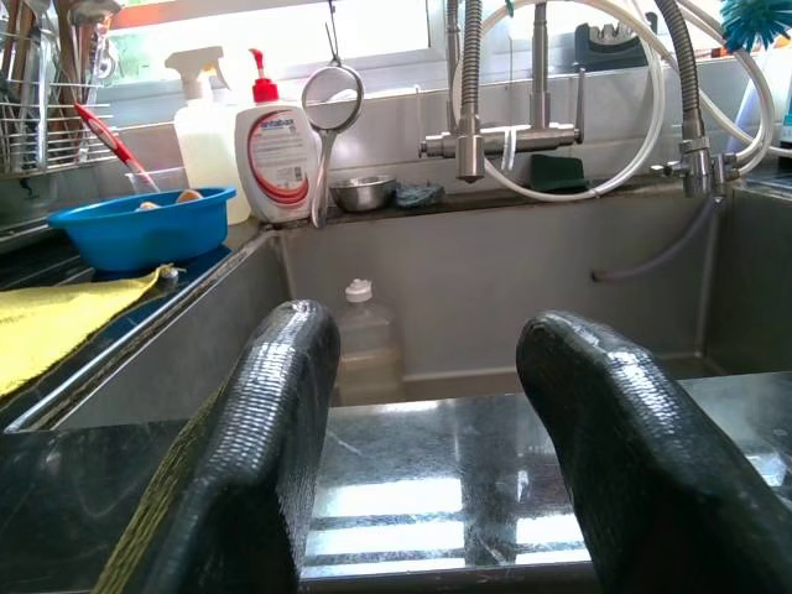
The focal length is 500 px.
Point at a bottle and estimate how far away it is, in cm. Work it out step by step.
Pixel: (276, 142)
Edge pixels: (235, 136), (313, 136)
Span in the image = 313 - 235 = 78 px
True span: about 8.5 cm
Depth = focal length * true span / span in the image = 500 * 8.5 / 78 = 54.5 cm
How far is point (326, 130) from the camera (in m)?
0.575
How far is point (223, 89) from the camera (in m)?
0.570
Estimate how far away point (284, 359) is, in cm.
7.1
